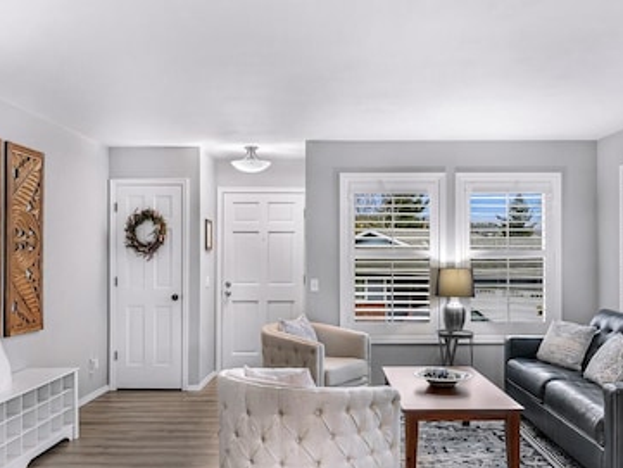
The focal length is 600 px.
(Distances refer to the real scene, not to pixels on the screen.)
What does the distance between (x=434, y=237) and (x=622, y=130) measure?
1.89m

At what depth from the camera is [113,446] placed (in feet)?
14.2

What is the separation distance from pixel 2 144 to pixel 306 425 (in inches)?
125

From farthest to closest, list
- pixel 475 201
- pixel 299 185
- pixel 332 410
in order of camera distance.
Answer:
pixel 299 185 > pixel 475 201 > pixel 332 410

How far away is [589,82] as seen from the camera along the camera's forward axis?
372 centimetres

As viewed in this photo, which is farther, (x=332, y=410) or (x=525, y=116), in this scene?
(x=525, y=116)

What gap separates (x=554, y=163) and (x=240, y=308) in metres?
3.74

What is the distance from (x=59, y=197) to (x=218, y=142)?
151 centimetres

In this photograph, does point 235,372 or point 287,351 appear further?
point 287,351

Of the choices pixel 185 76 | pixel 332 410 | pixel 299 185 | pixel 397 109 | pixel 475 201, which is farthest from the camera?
pixel 299 185

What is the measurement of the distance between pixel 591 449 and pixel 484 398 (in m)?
0.67

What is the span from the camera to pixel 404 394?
3786 mm

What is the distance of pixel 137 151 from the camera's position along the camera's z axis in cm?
620

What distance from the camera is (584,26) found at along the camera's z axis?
2838 millimetres

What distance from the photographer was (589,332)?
454 cm

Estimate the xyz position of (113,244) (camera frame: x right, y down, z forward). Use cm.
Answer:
(-197, 11, 615)

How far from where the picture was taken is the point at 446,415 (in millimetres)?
3322

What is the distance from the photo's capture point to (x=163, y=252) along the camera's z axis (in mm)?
6116

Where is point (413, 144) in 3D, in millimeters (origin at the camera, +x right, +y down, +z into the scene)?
(985, -856, 5705)

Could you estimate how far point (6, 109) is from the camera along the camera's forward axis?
4536 millimetres

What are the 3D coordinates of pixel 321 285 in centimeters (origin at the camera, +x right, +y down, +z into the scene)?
(11, 50, 567)

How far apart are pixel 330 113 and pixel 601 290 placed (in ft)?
10.0

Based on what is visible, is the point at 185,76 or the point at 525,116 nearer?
the point at 185,76
